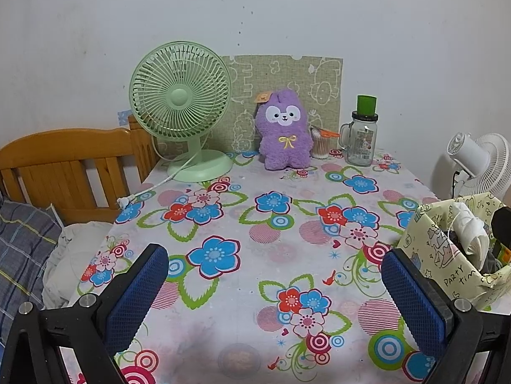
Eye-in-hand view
Operator: Listing them left to right as the camera sees them, which should I name first, the purple plush toy or the green desk fan?
Robot: The green desk fan.
Operator: Scanning the image from right to left, is the green desk fan passed before the purple plush toy?
Robot: No.
